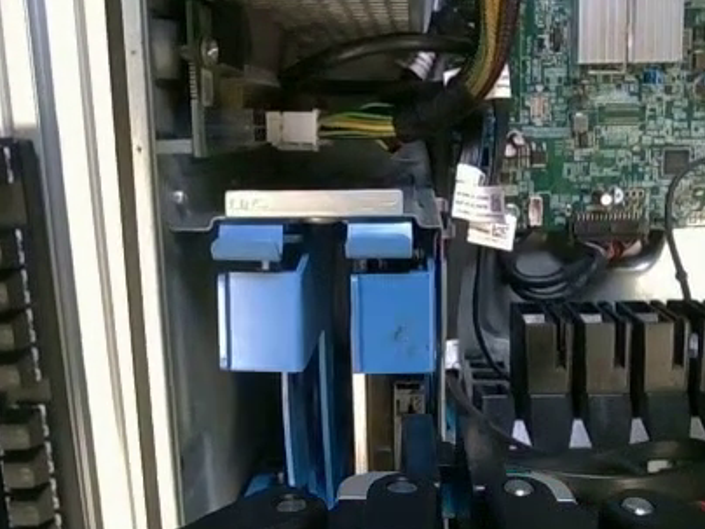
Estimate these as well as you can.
Out of the point at x=227, y=41 and the point at x=684, y=100, the one further from the camera is the point at x=684, y=100.
In this image, the depth of the point at x=178, y=68 is roughly 177 mm.
The vector from the point at x=684, y=100 to the point at x=531, y=226 has a length of 86 mm.
The point at x=306, y=63 lies at roughly 225 mm from the camera.
The point at x=554, y=229 lies at roughly 306 mm from the camera.
The z-distance from the camera to the point at x=627, y=400 is 239 mm.
